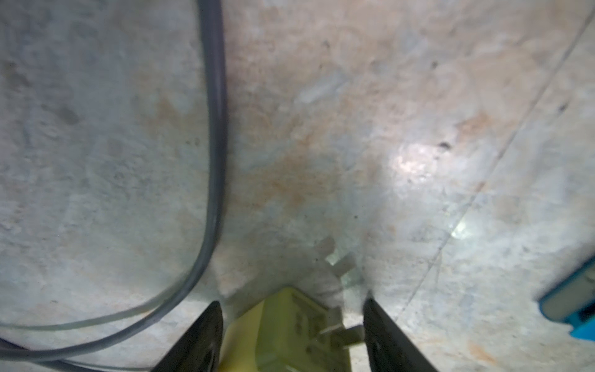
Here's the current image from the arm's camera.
Input: Is point (500, 174) set back farther from the camera than the prongs at (345, 337)? True or false?
Output: False.
Input: what is distance between point (486, 262) and the prongs at (345, 337)
(in m)
Output: 0.062 metres.
Input: What's the range from the camera to the yellow charger at (290, 332) (m)?
Output: 0.073 metres.
